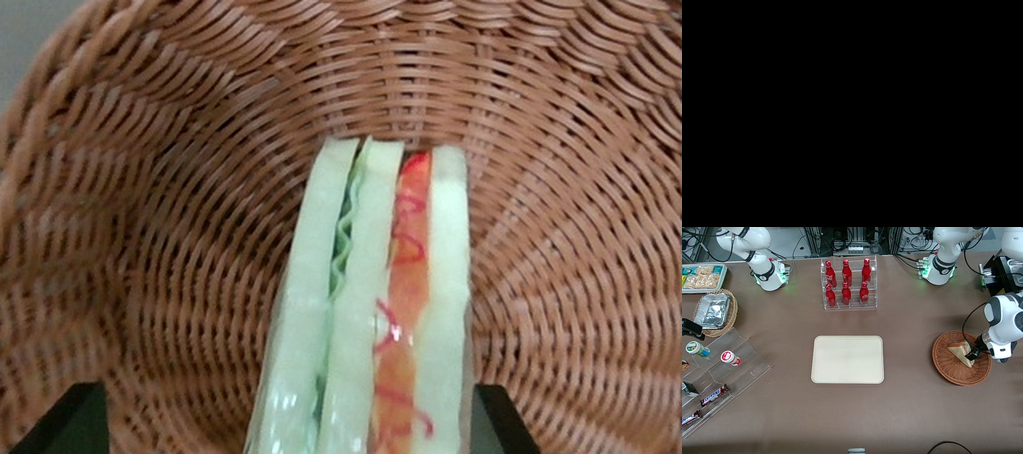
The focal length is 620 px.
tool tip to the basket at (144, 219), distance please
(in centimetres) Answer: 10.1
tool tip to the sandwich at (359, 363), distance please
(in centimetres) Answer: 2.0
